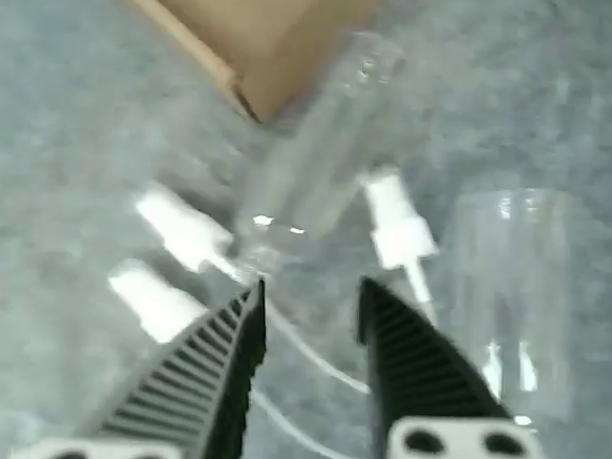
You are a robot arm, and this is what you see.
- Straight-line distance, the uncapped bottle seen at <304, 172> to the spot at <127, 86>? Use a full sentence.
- The 3D distance between the uncapped bottle seen at <304, 172> and the spot at <127, 86> comes to 94 mm.
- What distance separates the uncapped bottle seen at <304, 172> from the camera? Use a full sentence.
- From where the picture was taken, the uncapped bottle seen at <304, 172> is about 206 mm away.
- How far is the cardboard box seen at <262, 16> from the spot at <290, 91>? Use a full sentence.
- The Euclidean distance from the cardboard box seen at <262, 16> to the spot at <290, 91> measures 43 mm.
